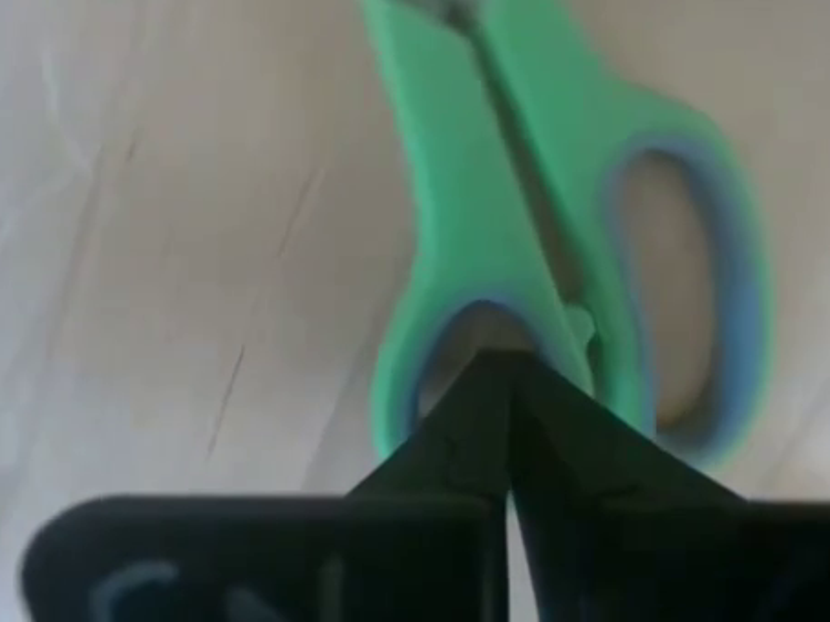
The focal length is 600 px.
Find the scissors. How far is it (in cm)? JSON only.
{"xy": [485, 55], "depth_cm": 9.8}
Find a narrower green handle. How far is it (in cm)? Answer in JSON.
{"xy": [478, 264], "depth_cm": 10.7}
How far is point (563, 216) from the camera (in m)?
0.107
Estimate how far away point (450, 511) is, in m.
0.036
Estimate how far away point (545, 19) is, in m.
0.098
